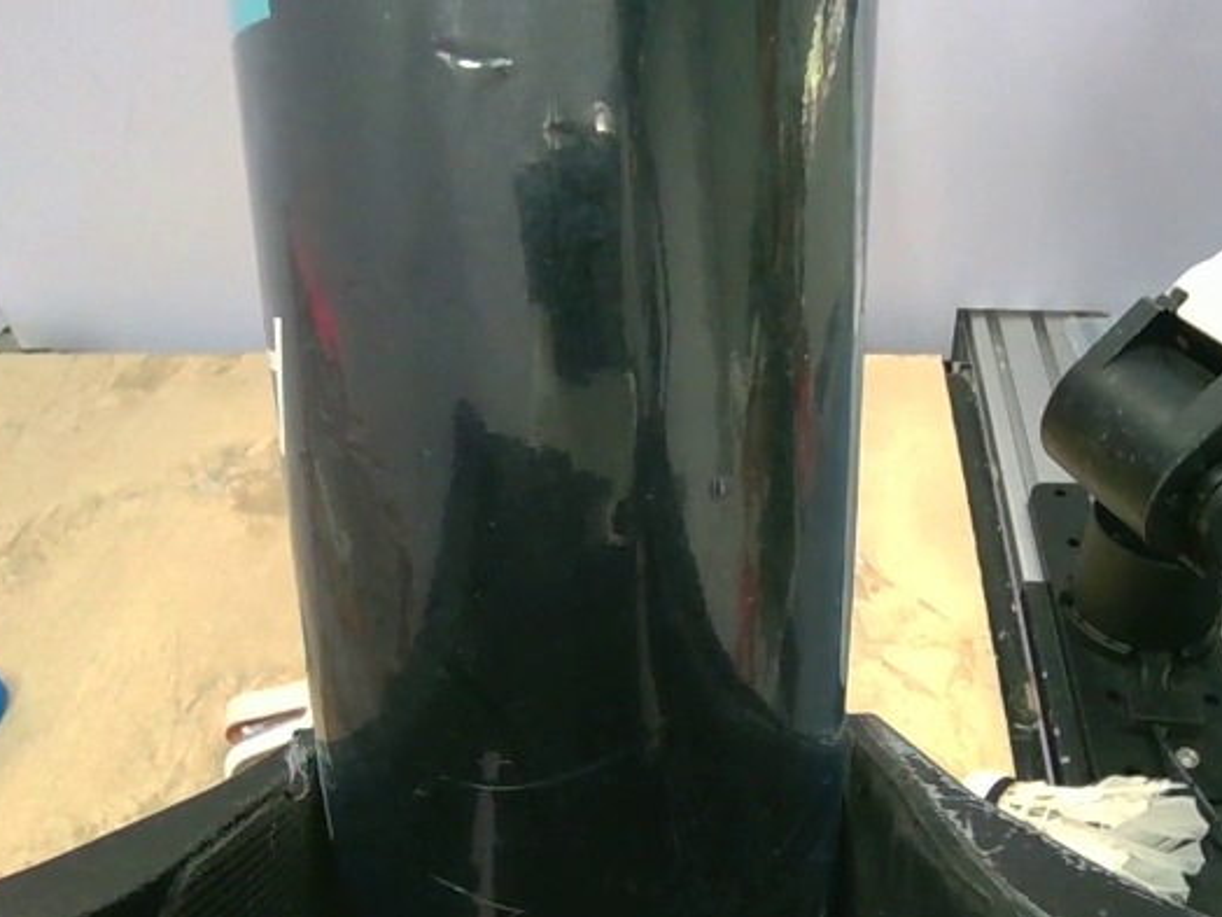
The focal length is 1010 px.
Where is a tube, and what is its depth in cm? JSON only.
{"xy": [563, 173], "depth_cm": 7.9}
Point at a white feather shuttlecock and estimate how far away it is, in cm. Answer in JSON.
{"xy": [1125, 822], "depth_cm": 33.4}
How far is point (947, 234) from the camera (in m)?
0.657
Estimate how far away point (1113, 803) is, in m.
0.345
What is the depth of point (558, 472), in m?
0.086
